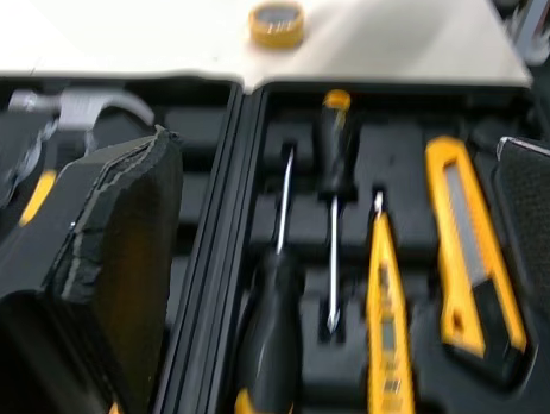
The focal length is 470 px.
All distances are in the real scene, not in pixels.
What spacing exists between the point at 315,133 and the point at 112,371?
0.653 feet

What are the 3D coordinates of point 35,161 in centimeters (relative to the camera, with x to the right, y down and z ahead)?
(-13.5, -2.6, 27.2)

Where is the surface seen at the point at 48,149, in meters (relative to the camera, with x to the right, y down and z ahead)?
(-0.130, -0.034, 0.276)

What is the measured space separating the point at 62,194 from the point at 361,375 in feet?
0.48

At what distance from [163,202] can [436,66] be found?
0.906 ft

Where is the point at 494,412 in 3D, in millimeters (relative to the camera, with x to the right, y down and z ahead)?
(80, 75, 165)

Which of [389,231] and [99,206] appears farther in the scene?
[389,231]

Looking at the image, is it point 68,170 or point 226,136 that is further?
point 226,136

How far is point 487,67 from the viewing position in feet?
1.00

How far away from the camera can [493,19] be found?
343 millimetres

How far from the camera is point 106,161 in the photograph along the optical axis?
75 mm

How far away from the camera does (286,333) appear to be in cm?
18.3

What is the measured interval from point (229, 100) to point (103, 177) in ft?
0.67

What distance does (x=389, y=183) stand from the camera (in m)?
0.23

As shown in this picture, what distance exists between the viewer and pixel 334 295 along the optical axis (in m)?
0.20

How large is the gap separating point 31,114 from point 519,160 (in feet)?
0.96

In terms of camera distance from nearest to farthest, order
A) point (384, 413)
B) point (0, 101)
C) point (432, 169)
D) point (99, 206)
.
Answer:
point (99, 206), point (384, 413), point (432, 169), point (0, 101)

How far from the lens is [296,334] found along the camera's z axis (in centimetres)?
18.6

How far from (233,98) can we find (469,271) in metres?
0.16

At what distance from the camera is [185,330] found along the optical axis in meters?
0.18

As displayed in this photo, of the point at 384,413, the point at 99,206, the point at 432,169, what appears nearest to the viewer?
the point at 99,206

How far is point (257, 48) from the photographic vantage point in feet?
1.11

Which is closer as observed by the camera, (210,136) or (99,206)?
(99,206)
